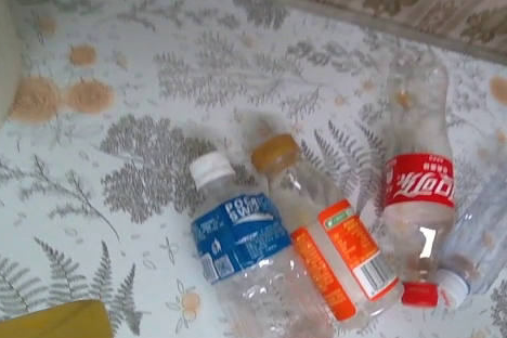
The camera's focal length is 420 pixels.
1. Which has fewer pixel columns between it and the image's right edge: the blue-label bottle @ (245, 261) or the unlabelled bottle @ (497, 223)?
the unlabelled bottle
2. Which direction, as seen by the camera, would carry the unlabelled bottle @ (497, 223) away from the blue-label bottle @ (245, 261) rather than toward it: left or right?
right
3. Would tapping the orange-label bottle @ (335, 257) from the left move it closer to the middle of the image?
no
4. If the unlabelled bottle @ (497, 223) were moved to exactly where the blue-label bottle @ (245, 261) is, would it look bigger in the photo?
yes
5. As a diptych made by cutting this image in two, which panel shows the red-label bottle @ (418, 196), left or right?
right
